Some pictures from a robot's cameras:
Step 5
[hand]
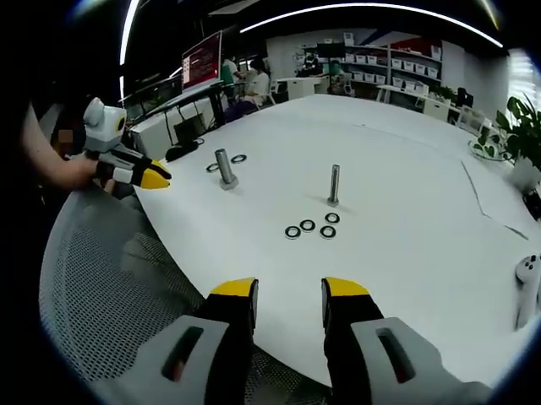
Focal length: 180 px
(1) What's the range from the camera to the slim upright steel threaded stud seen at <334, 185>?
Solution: roughly 22.5 cm
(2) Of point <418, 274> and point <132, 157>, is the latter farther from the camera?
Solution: yes
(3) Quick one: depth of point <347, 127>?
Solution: roughly 47.7 cm
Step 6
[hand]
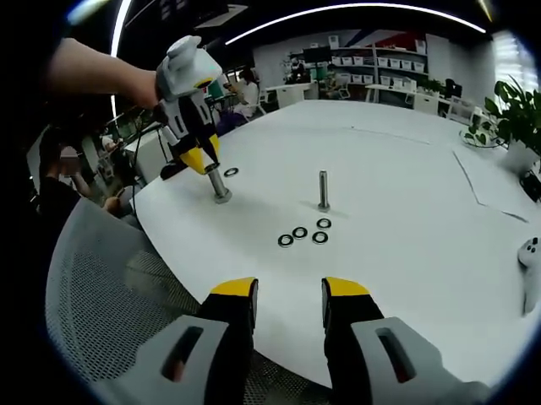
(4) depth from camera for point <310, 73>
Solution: roughly 350.9 cm
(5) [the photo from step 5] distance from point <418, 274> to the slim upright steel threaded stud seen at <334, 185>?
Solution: roughly 15.6 cm
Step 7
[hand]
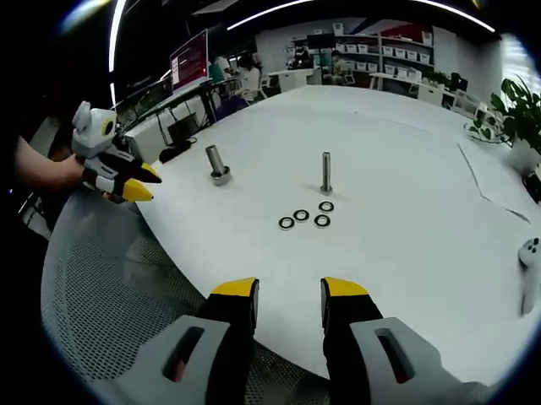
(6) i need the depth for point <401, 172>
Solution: roughly 24.9 cm
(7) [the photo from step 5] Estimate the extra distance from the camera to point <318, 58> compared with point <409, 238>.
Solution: roughly 326.4 cm
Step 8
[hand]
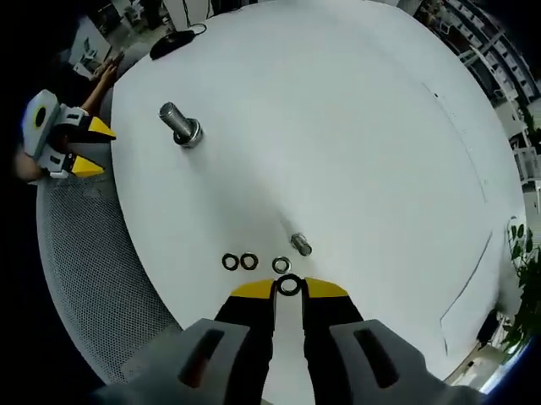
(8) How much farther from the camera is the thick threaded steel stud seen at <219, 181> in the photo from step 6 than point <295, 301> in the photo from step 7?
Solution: 14.5 cm
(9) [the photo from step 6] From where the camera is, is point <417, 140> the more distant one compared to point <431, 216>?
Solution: yes
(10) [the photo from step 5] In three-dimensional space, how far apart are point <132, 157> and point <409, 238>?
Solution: roughly 44.0 cm
